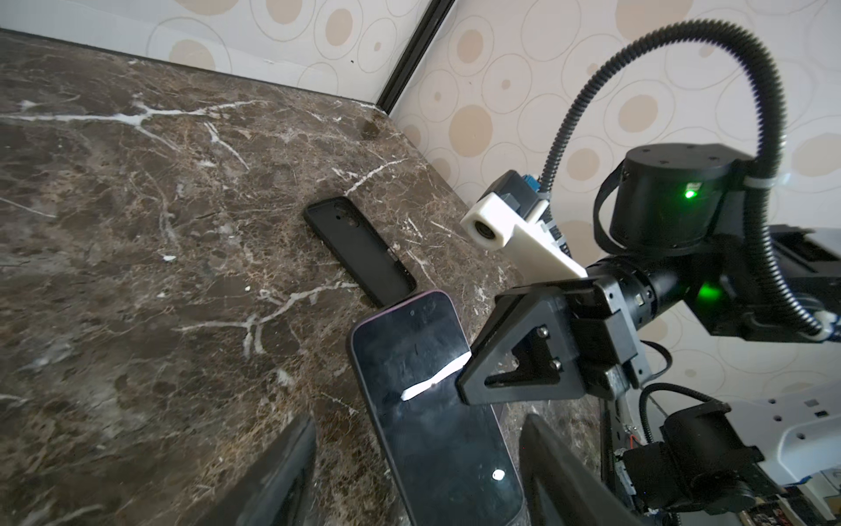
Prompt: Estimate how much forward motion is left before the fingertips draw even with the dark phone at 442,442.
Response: about 2 inches

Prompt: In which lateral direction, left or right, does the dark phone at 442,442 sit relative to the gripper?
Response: right

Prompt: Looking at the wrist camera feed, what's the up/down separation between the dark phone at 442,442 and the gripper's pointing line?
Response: down by 3 inches

